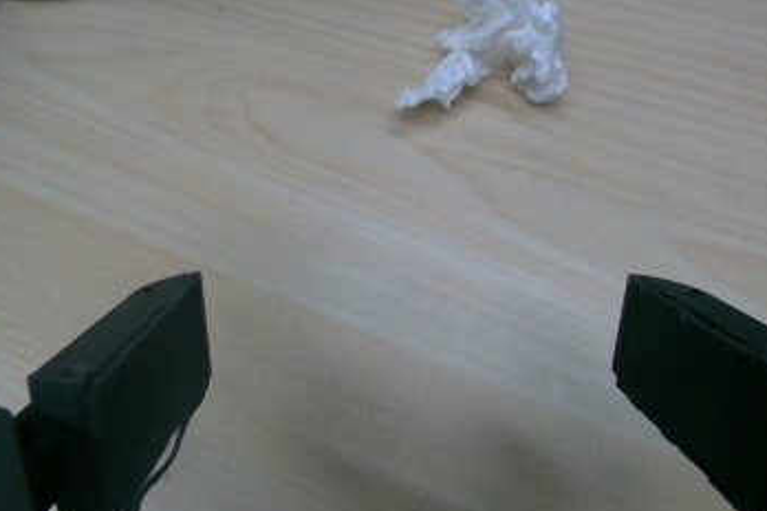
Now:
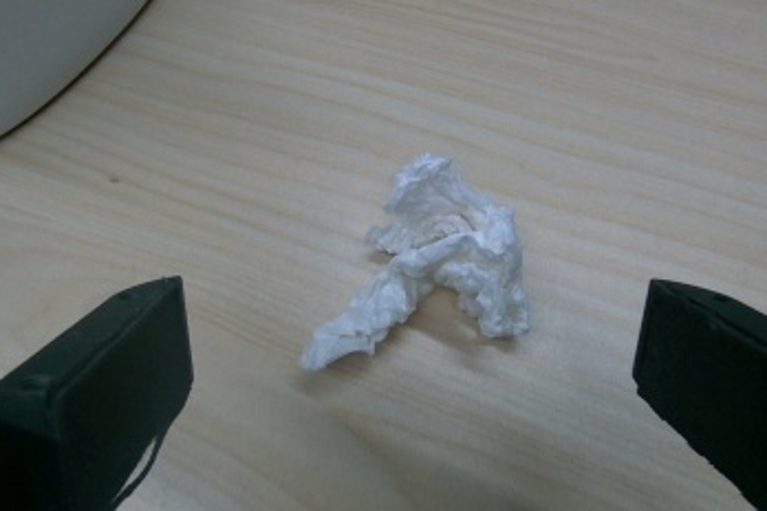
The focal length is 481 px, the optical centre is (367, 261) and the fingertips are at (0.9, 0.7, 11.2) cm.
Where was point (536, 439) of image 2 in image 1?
[575, 165]
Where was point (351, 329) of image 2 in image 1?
[432, 89]
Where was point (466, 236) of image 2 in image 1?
[524, 9]
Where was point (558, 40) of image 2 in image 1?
out of view
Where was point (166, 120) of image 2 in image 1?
out of view
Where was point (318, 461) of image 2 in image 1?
[411, 175]
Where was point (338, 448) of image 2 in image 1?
[425, 167]
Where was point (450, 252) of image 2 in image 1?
[512, 19]
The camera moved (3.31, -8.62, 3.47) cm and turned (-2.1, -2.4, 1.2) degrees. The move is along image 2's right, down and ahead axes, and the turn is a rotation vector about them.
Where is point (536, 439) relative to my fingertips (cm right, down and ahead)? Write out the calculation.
In image 1: (575, 165)
Lens distortion: small
Corrected for the turn = (575, 165) rotated by (2.1, 2.4, -1.2) degrees = (599, 140)
Parallax in y = 140 - 439 = -299 px
Pixels from centre = 140 - 261 = -121 px
Depth = (focal length * move down - pixels from centre * move ahead) / parallax = (481 * (-8.62) - (-121) * 3.47) / (-299) = (-4146.22 - (-419.87)) / (-299) = -3726.35 / (-299) = 12.5 cm
Right of the camera = (x - centre x) * depth / focal length = (536 - 367) * 12.5 / 481 = 4.4 cm
Down from the camera = (y - centre y) * depth / focal length = (439 - 261) * 12.5 / 481 = 4.6 cm
Offset = (right, down, depth) - fingertips = (4.4, 4.6, 12.5) - (0.9, 0.7, 11.2) = (3.5, 3.9, 1.3) cm
Between the fingers? no
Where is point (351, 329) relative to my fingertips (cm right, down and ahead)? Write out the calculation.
In image 1: (432, 89)
Lens distortion: small
Corrected for the turn = (432, 89) rotated by (2.1, 2.4, -1.2) degrees = (450, 66)
Parallax in y = 66 - 329 = -263 px
Pixels from centre = 66 - 261 = -195 px
Depth = (focal length * move down - pixels from centre * move ahead) / parallax = (481 * (-8.62) - (-195) * 3.47) / (-263) = (-4146.22 - (-676.65)) / (-263) = -3469.57 / (-263) = 13.2 cm
Right of the camera = (x - centre x) * depth / focal length = (351 - 367) * 13.2 / 481 = -0.4 cm
Down from the camera = (y - centre y) * depth / focal length = (329 - 261) * 13.2 / 481 = 1.9 cm
Offset = (right, down, depth) - fingertips = (-0.4, 1.9, 13.2) - (0.9, 0.7, 11.2) = (-1.3, 1.2, 2.0) cm
Between the fingers? no
